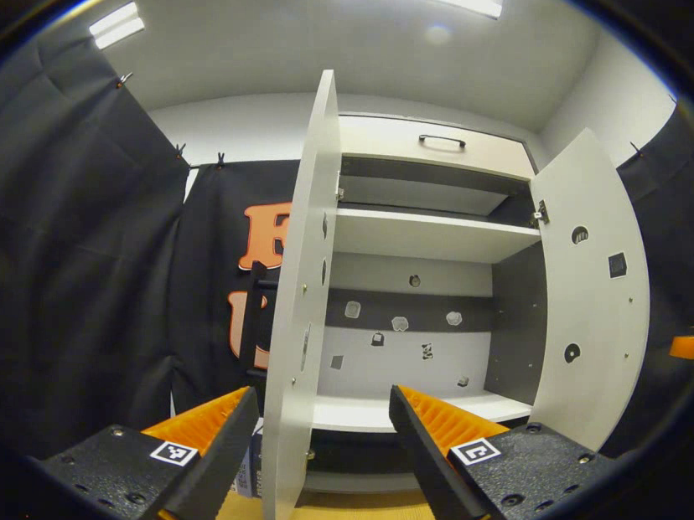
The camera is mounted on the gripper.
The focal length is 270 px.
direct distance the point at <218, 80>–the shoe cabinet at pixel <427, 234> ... 249 cm.
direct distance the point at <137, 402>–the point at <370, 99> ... 269 cm.
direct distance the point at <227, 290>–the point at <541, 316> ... 101 cm.
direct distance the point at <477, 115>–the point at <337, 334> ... 245 cm.
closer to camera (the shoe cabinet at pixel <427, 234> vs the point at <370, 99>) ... The shoe cabinet at pixel <427, 234>.
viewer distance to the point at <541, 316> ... 48 cm.
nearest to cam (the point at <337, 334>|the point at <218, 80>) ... The point at <337, 334>.
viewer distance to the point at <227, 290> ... 94 cm.
